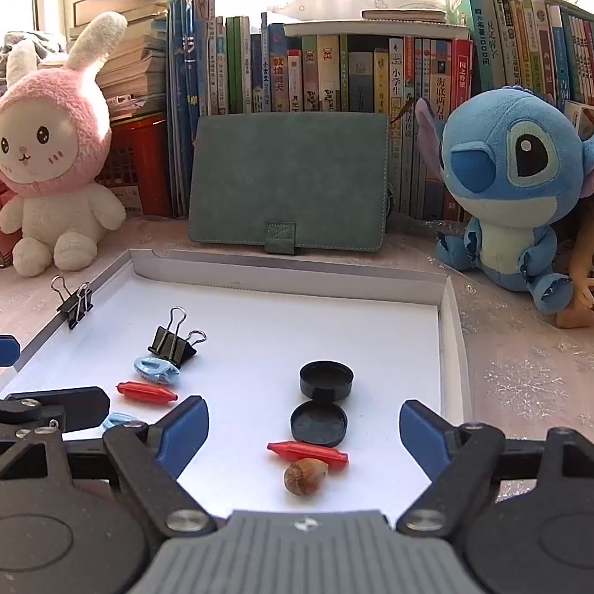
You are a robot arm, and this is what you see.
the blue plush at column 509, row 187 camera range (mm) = 292
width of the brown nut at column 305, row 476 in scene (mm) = 20
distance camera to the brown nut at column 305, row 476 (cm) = 20
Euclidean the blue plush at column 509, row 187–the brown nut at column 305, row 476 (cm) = 26
